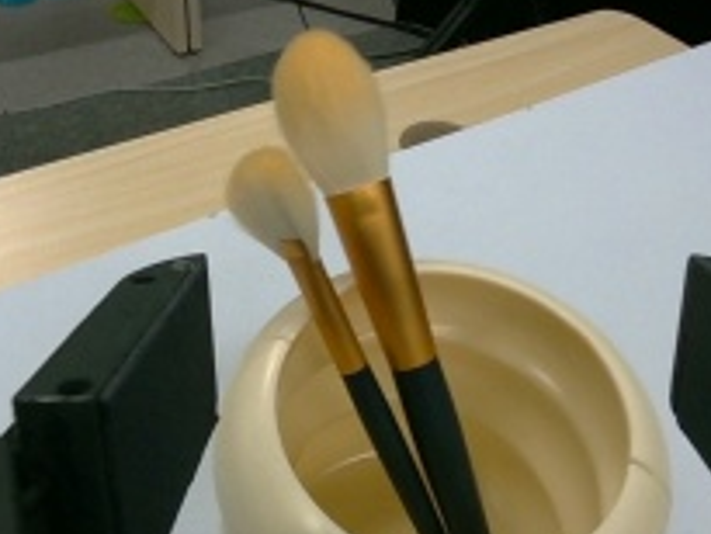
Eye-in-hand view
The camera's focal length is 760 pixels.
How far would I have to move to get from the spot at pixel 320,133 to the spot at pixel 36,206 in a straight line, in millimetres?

254 millimetres

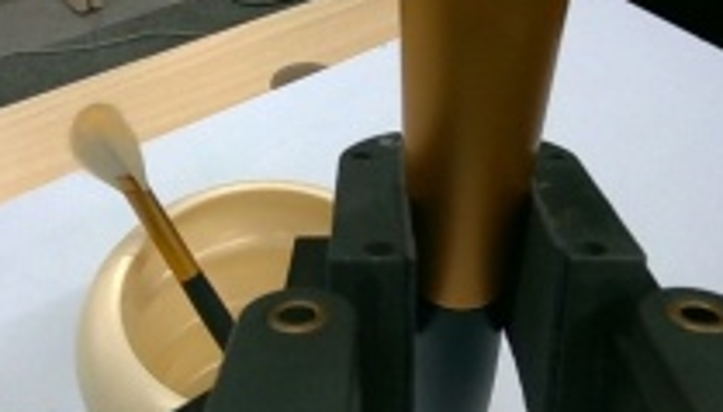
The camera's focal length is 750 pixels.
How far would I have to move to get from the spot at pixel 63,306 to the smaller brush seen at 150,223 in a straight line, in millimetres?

132 millimetres

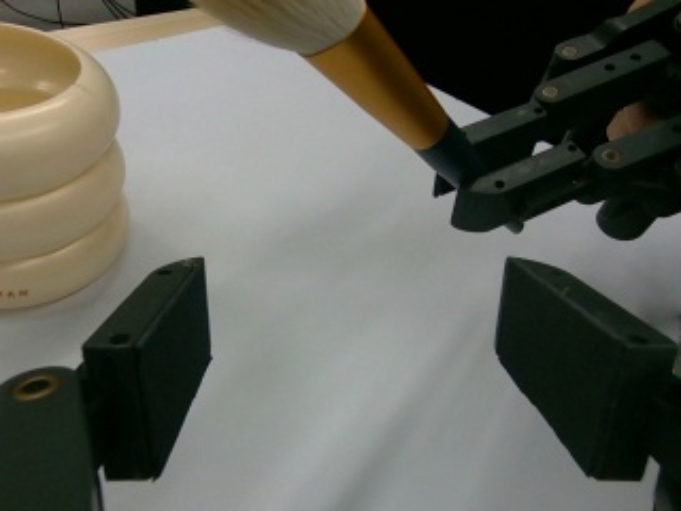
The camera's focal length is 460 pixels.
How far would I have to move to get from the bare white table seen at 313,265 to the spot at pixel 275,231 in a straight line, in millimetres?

35 millimetres

